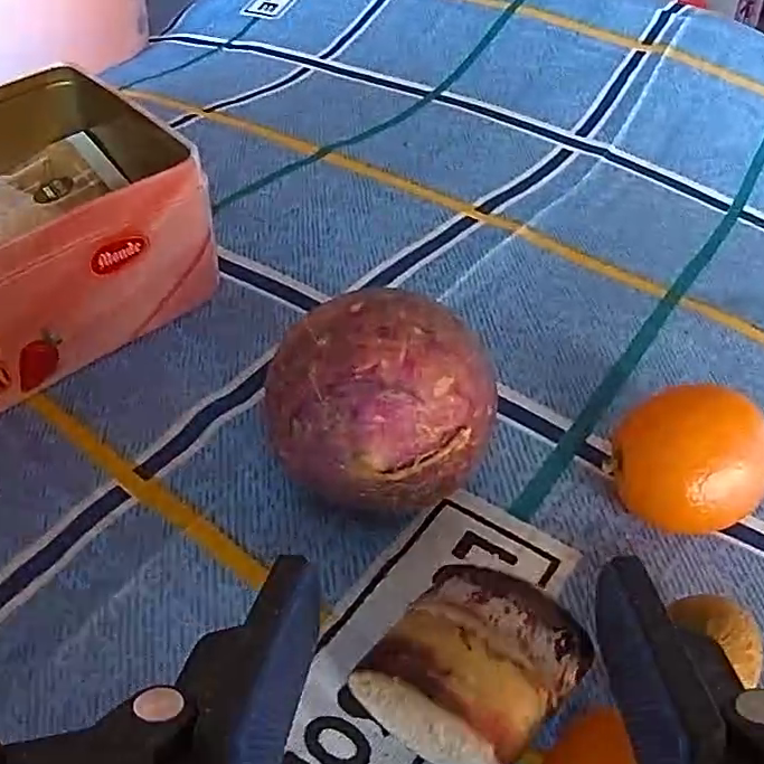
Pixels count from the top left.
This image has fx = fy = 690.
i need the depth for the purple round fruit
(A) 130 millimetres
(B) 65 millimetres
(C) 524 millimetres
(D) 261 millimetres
A
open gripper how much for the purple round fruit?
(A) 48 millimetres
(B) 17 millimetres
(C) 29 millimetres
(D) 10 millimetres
A
